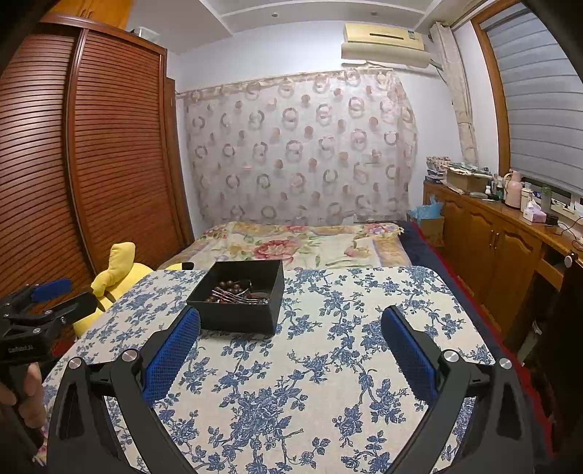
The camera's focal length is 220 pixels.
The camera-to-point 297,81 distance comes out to 5.7 feet.
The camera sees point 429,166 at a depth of 6.0 feet.
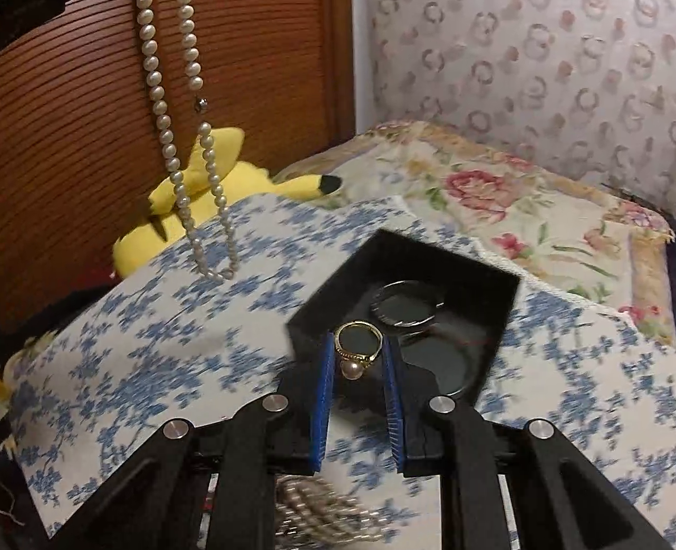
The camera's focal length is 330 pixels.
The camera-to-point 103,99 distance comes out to 1.8 feet.
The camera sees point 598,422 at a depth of 0.6 feet.
